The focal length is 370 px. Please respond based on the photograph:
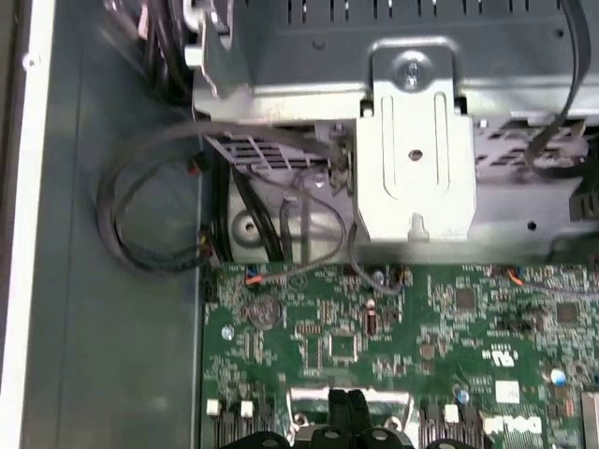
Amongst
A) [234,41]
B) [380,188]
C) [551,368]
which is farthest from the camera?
[551,368]

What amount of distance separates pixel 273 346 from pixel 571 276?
0.186 metres

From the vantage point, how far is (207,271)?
0.761 feet

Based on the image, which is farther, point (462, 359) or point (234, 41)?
point (462, 359)

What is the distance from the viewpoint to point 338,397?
0.443 ft

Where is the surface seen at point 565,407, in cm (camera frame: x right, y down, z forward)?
(15.8, 10.5, 21.7)

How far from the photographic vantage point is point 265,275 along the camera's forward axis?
231 millimetres

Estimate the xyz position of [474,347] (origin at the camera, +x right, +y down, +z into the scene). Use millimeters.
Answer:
(106, 72, 223)

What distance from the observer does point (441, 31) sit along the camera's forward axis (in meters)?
0.147

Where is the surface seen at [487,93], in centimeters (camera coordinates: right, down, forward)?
(7.5, -5.4, 14.6)

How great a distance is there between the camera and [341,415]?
12.4cm

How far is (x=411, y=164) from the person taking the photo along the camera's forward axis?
14.7 cm

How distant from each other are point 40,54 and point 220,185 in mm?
131

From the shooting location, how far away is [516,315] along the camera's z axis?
223 mm

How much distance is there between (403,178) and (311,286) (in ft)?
0.349

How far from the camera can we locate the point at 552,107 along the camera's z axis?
0.144m

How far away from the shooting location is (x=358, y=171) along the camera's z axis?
148 millimetres

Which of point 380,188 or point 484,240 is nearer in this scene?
point 380,188

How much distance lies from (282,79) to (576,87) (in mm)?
111

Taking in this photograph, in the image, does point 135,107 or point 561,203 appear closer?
point 135,107

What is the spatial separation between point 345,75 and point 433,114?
39 mm

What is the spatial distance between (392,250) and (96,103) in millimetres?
174

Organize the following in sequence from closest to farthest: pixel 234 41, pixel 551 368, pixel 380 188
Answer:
1. pixel 234 41
2. pixel 380 188
3. pixel 551 368
